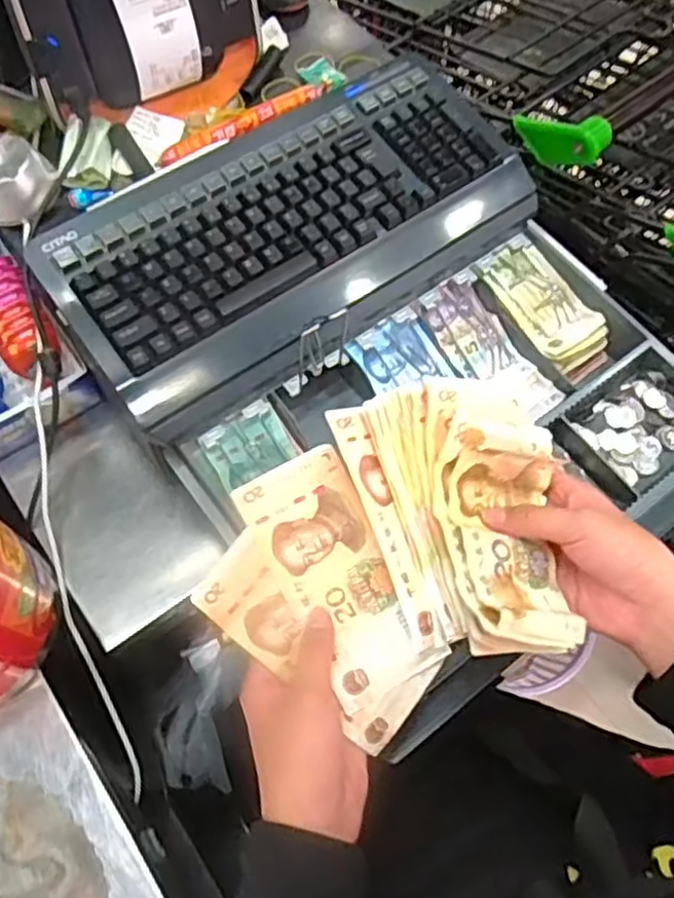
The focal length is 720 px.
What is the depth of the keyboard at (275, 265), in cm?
60.0
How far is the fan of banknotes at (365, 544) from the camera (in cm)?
41.7
